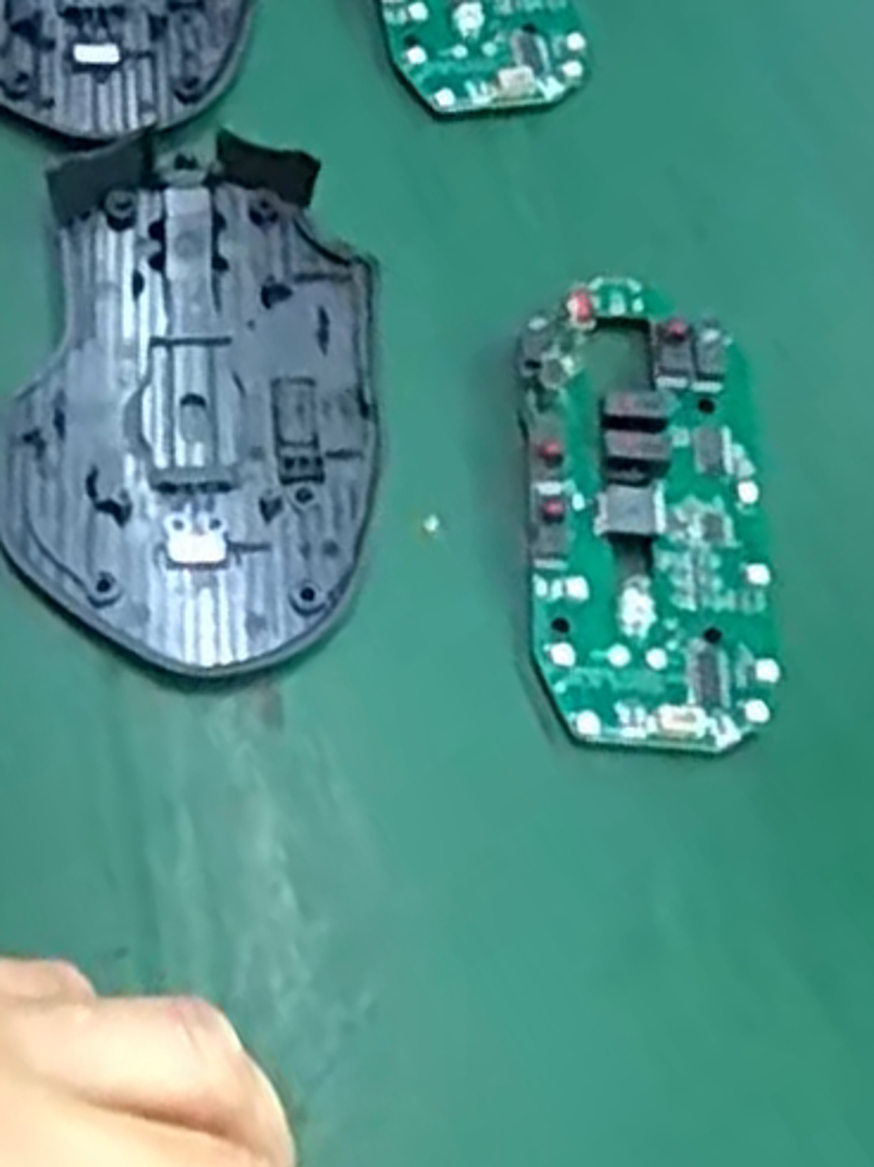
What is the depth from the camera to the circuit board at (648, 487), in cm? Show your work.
Edges: (627, 279), (663, 751)
Physical size across the view: about 9.1 cm
Size in pixels = sqrt((663 - 627)^2 + (751 - 279)^2) = 473 px
Focal length: about 1680 px
Distance = focal length * physical size / size in pixels = 1680 * 9.1 / 473 = 32.3 cm
